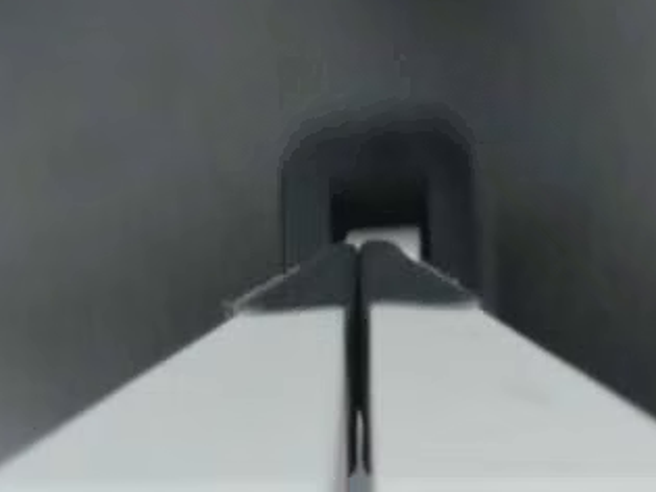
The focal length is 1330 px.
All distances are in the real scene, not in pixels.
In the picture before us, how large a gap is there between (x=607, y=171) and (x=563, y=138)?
0.019m

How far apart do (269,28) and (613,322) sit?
166 millimetres

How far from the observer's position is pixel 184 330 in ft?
1.353

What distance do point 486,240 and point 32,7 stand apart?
0.642 ft

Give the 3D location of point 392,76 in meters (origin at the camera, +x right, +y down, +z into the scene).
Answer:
(0.022, -0.058, 0.460)

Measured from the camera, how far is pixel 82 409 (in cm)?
40.2

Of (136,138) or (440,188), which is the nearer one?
(440,188)

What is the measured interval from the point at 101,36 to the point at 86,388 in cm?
14.3

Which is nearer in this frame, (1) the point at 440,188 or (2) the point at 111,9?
(1) the point at 440,188

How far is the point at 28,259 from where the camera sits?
433 mm

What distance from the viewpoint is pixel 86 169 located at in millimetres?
451

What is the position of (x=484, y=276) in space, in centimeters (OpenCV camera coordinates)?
(4.8, 0.9, 41.0)

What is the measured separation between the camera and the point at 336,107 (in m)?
0.455

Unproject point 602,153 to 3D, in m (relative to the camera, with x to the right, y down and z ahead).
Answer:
(0.090, -0.030, 0.434)

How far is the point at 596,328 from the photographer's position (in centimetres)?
39.9

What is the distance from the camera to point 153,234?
17.06 inches

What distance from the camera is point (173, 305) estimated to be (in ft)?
1.371

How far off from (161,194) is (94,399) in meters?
0.076

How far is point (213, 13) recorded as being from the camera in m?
0.483

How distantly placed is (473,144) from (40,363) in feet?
0.515
